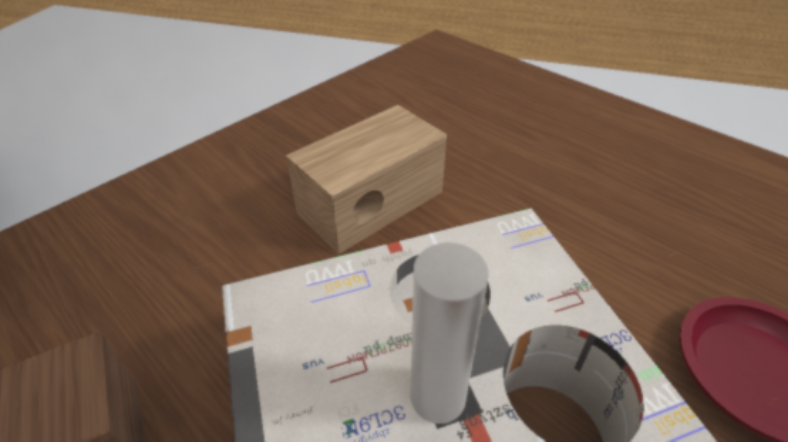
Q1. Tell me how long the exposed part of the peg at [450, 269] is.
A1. 6cm

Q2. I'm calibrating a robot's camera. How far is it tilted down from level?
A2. 45°

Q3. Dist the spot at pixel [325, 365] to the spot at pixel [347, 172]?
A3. 10cm

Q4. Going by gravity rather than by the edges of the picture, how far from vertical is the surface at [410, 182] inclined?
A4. 0°

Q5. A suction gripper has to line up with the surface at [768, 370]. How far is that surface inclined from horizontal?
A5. 0°

